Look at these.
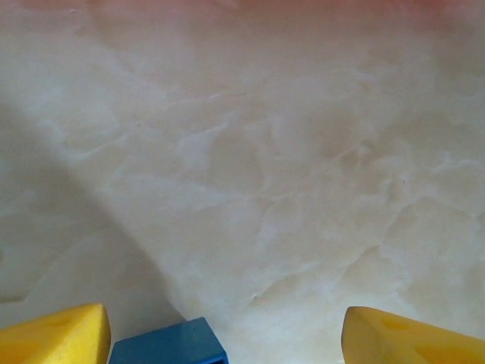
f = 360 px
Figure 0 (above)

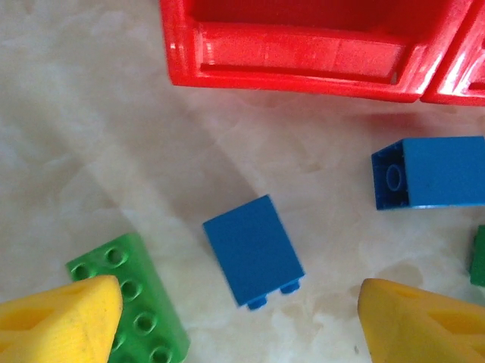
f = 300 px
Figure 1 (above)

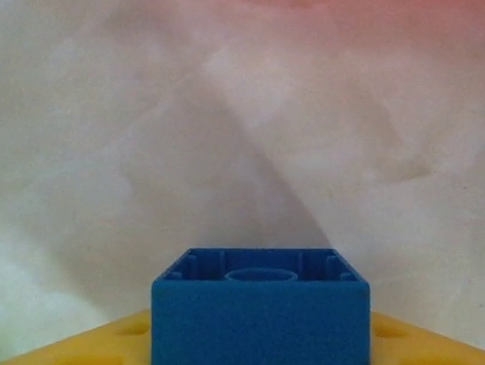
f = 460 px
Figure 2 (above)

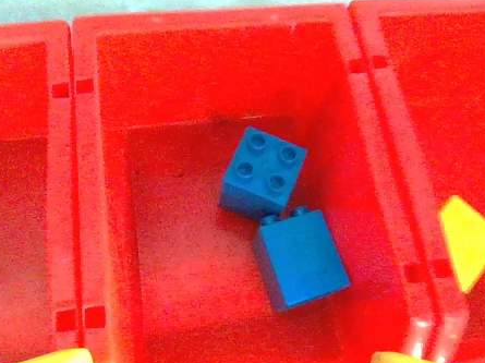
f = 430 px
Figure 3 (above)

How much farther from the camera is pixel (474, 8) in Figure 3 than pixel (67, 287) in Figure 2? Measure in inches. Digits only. 4.2
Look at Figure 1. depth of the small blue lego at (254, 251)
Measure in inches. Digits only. 5.0
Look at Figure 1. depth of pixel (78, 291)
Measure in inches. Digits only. 3.1
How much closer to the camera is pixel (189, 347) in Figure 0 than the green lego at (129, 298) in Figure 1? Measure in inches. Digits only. 1.1
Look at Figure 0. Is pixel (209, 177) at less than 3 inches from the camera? No
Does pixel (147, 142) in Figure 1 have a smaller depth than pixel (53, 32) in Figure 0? No
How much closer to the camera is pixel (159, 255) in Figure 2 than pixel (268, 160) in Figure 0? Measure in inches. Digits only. 1.8
